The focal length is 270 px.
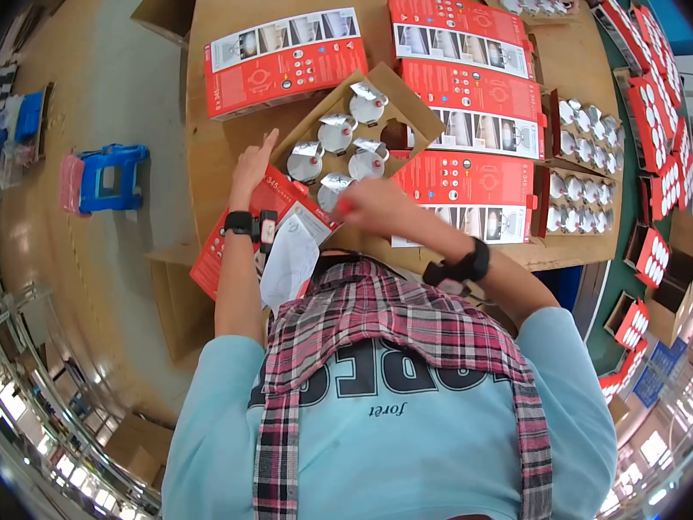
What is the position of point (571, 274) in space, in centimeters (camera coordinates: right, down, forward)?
(116.0, 8.7, 101.2)

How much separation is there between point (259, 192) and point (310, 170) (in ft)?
0.339

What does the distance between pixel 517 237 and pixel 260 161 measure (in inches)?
20.57

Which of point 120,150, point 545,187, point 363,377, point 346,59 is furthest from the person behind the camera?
point 120,150

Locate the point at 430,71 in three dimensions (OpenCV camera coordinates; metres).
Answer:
(0.155, -0.345, 0.383)

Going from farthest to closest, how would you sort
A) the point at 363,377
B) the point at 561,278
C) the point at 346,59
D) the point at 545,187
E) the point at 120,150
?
the point at 561,278, the point at 120,150, the point at 545,187, the point at 346,59, the point at 363,377

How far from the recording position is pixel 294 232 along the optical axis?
450 millimetres

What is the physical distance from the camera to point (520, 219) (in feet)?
1.541

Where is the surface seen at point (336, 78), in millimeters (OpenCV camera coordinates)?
(-17, -320, 392)

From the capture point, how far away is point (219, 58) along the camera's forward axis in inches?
14.34

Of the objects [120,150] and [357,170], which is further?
[120,150]

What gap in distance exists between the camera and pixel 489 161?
43.6 centimetres

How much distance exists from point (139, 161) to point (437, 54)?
1.450 m

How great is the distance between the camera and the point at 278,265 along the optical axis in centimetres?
46.3

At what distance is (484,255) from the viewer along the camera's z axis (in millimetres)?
292

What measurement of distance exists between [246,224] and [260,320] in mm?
140

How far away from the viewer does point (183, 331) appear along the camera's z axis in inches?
43.61

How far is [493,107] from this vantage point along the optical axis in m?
0.397

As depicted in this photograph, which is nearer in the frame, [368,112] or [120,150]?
[368,112]

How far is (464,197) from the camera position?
0.461 m

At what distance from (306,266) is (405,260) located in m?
0.219

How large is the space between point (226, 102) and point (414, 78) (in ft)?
1.157

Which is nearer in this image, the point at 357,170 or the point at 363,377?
the point at 363,377
